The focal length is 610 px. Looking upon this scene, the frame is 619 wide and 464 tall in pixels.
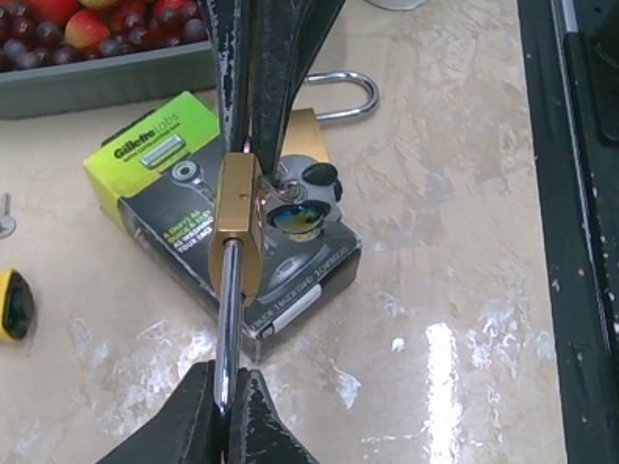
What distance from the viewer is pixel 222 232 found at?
137mm

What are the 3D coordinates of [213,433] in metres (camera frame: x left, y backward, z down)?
(0.019, -0.116, 0.039)

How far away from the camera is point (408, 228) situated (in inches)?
18.49

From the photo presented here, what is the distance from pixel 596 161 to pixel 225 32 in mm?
430

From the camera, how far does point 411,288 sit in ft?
1.454

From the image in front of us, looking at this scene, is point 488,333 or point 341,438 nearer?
point 341,438

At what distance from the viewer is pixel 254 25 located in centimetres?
15.6

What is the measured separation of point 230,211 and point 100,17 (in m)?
0.450

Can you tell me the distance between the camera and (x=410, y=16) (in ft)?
1.942

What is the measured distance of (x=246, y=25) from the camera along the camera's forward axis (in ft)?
0.508

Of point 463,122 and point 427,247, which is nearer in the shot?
point 427,247

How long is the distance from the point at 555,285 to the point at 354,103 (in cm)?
21.9

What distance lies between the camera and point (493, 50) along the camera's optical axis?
1.879 feet

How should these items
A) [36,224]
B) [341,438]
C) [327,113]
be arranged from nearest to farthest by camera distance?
[341,438]
[36,224]
[327,113]

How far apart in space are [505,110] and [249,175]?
0.437 meters

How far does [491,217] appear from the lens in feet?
1.570

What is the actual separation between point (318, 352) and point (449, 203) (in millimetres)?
161

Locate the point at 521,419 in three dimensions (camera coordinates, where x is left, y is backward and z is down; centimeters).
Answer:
(-13.7, -39.7, 12.2)

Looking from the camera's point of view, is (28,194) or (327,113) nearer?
(28,194)

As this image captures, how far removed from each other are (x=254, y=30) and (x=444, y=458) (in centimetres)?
31.3

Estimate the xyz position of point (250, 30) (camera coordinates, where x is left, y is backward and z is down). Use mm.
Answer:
(15, -157, -50)

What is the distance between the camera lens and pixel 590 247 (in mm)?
472

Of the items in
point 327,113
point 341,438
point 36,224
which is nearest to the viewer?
point 341,438
